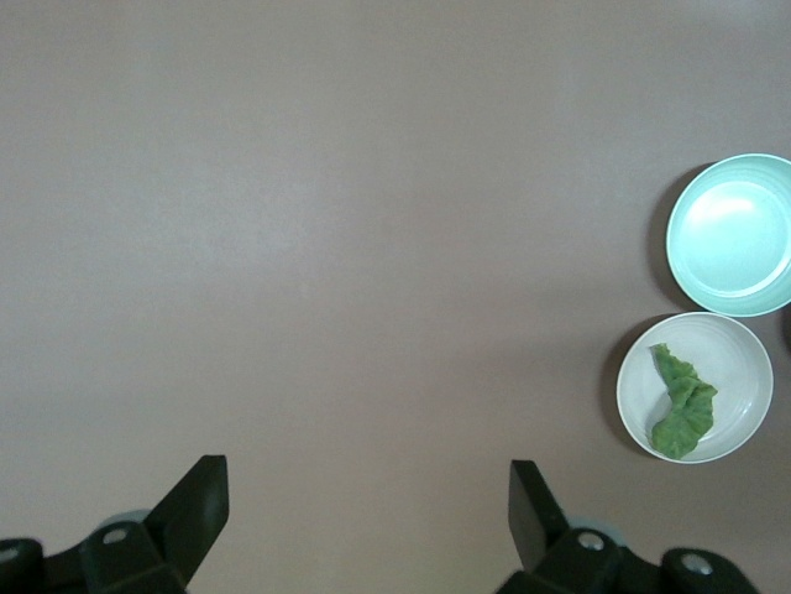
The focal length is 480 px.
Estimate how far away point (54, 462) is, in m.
0.646
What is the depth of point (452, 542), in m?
0.655
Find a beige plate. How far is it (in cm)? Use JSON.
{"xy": [742, 370], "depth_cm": 61.2}
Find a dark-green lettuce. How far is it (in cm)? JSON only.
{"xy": [682, 402], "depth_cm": 60.5}
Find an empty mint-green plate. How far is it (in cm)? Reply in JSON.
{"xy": [734, 235], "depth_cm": 59.7}
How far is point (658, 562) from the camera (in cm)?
63.5
